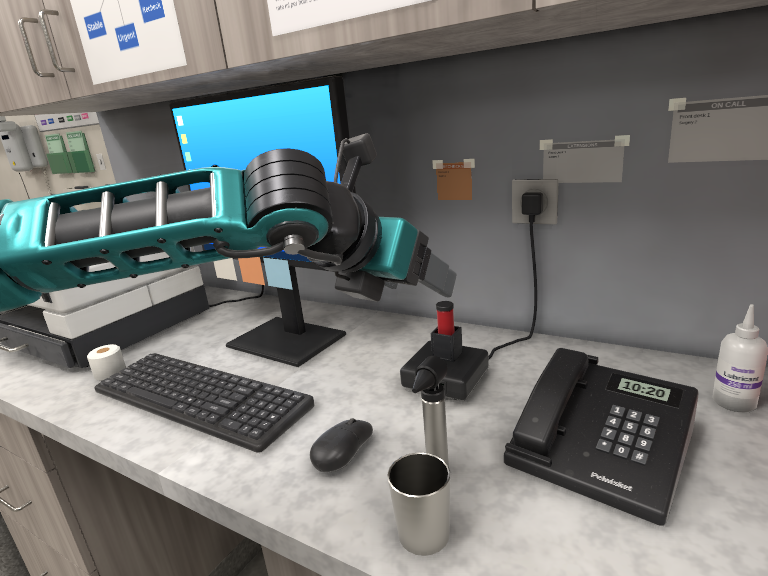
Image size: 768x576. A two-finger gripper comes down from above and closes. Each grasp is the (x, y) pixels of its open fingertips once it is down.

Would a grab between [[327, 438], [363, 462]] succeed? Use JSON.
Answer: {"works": true}

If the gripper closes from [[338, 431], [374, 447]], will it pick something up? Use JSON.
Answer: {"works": true}

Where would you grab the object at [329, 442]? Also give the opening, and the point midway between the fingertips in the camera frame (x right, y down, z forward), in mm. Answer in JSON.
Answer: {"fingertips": [[306, 458], [364, 458]], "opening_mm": 83, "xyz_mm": [-68, 236, 661]}

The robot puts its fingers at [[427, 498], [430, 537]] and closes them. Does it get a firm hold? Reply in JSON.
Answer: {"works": true}

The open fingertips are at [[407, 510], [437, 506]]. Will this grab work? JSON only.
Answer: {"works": false, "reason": "too_narrow"}

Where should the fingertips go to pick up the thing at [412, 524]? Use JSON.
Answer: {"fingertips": [[381, 514], [462, 503]]}

